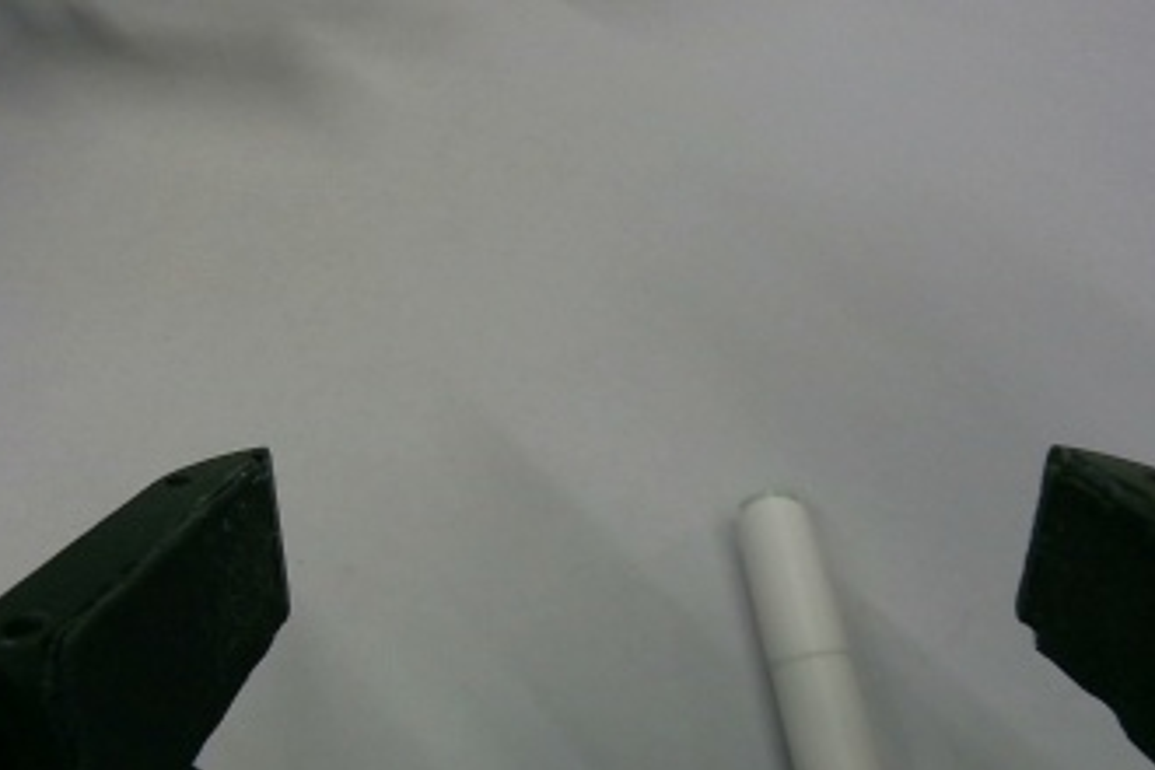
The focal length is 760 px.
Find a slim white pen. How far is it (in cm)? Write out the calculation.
Pixel: (806, 642)
Endpoints: (774, 682), (849, 661)
Apparent size = sqrt((849 - 774)**2 + (682 - 661)**2) = 78 px
Real size ~ 1.2 cm
Depth = focal length * real size / apparent size = 760 * 1.2 / 78 = 11.7 cm
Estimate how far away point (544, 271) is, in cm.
16.5
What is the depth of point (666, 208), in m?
0.17
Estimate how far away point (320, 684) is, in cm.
12.6
